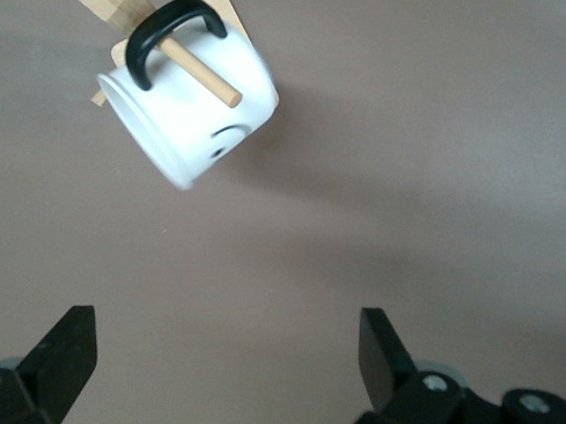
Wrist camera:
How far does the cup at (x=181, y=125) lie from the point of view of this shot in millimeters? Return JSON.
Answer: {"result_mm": 281}
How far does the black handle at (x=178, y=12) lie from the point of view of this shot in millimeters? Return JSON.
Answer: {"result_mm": 240}
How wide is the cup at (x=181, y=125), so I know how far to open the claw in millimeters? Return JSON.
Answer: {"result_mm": 97}
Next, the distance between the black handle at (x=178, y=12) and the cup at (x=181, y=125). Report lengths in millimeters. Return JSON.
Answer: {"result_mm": 71}
